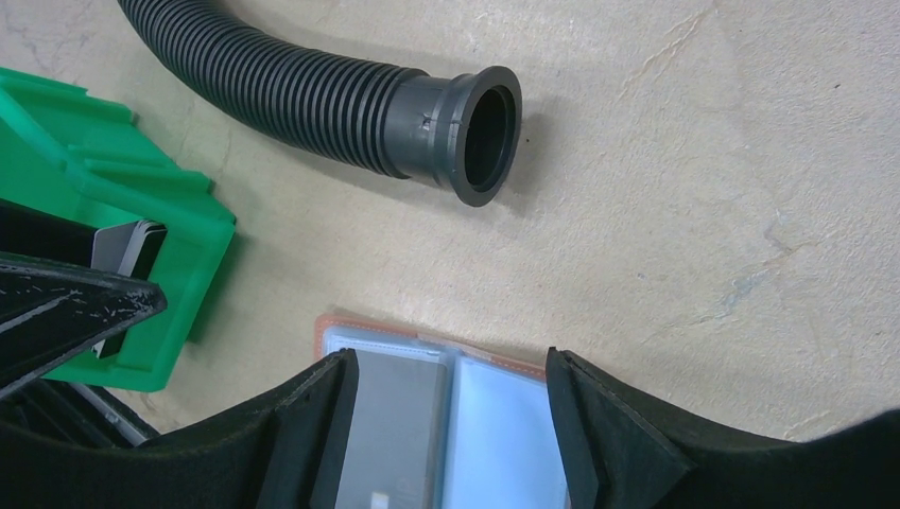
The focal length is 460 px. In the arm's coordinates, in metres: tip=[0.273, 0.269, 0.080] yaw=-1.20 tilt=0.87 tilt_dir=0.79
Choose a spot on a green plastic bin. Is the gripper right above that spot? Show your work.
Green plastic bin: at (85, 172)
Spot straight below the gripper: (518, 313)
Offset right in the image ~ -0.186 m
Offset up in the image ~ 0.065 m
Image right, in the arm's axes = (cos(yaw), sin(yaw)) = (cos(-1.20), sin(-1.20)) = (0.362, -0.932)
Image up, in the arm's axes = (-sin(yaw), cos(yaw)) = (0.932, 0.362)
Move = offset right * image right + offset up * image up = -0.186 * (0.362, -0.932) + 0.065 * (0.932, 0.362) = (-0.007, 0.197) m
Goal = tip + move = (0.273, 0.269) + (-0.007, 0.197) = (0.266, 0.466) m
Distance to move = sqrt((-0.007)**2 + 0.197**2) = 0.197 m
Lined up (within 0.02 m)? 0.197 >= 0.02, so no
